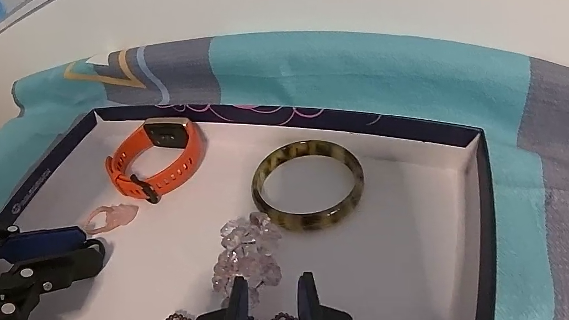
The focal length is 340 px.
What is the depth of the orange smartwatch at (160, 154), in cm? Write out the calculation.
Physical size ≈ 6.6 cm
Opposite edges: (121, 193), (193, 123)
Size in pixels = sqrt((193 - 121)^2 + (193 - 123)^2) = 100 px
Depth = focal length * physical size / size in pixels = 340 * 6.6 / 100 = 22.4 cm
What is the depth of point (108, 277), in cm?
17.6
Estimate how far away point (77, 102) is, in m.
0.383
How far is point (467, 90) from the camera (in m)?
0.198
